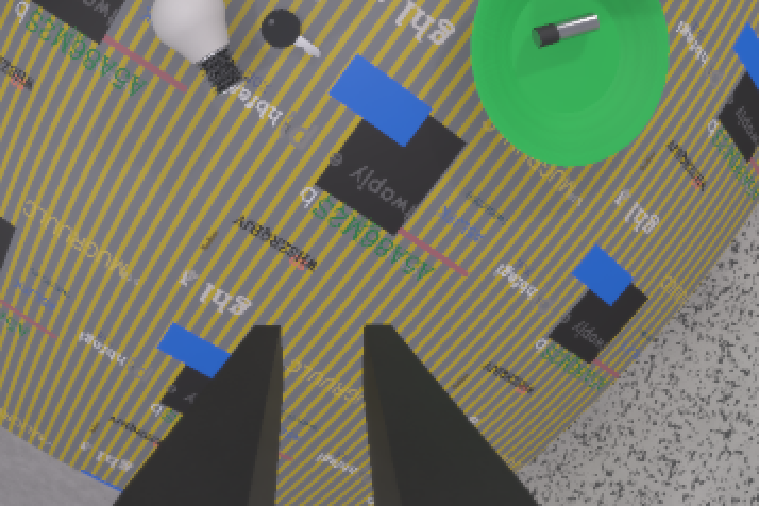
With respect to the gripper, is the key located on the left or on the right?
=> left
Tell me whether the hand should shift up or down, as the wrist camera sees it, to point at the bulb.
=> up
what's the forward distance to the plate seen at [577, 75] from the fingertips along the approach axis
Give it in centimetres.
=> about 24.1 cm
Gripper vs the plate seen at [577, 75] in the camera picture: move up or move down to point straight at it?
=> up
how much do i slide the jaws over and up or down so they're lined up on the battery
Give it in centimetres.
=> right 16.6 cm / up 9.2 cm
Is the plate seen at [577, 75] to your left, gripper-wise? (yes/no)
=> no
